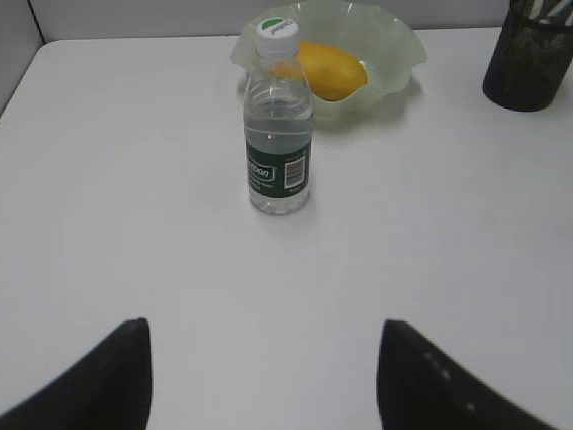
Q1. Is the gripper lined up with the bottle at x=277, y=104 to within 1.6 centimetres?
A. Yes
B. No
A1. B.

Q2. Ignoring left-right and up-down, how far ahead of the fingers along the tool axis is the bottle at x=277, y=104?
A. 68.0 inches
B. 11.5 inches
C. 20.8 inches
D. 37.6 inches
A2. B.

